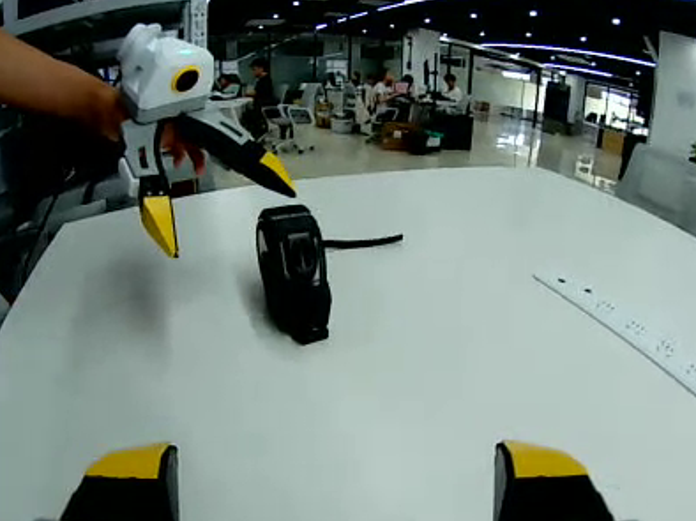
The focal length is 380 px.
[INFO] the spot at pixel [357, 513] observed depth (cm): 15.9
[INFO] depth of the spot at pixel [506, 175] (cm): 81.7
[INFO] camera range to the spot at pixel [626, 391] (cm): 22.3
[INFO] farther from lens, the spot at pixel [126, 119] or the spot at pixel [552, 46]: spot at pixel [552, 46]
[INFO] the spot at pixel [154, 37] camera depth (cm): 24.6
